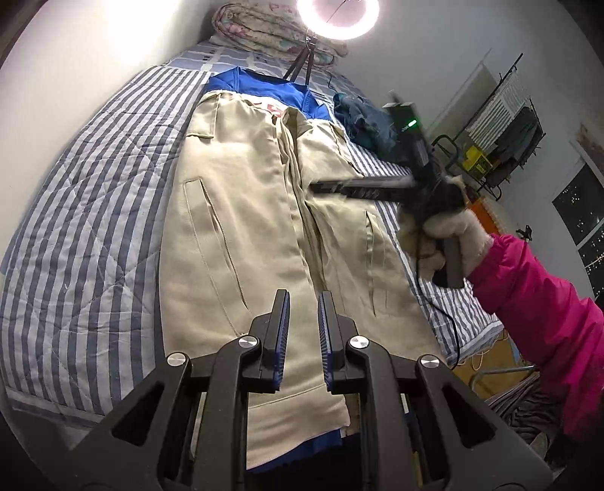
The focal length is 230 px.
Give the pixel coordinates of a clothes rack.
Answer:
[502,113]

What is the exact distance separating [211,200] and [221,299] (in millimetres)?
101

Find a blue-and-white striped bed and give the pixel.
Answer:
(87,196)

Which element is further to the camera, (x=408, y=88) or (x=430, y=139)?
(x=430, y=139)

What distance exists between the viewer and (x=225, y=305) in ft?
0.551

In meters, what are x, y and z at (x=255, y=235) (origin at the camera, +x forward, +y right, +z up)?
(0.227, -0.047, 0.003)

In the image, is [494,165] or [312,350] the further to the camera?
[494,165]

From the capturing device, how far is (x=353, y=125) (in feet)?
1.719

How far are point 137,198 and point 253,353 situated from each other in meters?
0.225

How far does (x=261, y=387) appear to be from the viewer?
0.066 metres

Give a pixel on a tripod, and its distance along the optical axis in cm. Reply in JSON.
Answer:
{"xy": [311, 43], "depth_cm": 56.1}

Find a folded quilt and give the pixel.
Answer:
[264,30]

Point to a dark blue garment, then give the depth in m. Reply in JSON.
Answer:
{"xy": [362, 117], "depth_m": 0.522}

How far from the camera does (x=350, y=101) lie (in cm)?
55.7

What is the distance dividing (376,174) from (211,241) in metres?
0.389

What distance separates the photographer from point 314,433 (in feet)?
0.430

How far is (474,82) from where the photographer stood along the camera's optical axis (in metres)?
1.453

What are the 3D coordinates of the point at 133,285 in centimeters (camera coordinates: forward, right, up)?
(16.3, -14.9, -4.1)

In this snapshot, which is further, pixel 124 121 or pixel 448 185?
pixel 124 121

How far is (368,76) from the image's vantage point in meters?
1.499

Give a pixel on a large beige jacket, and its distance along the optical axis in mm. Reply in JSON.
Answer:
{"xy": [264, 211], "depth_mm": 250}

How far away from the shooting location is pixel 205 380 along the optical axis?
0.064 metres

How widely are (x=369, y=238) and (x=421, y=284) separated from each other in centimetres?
13.1
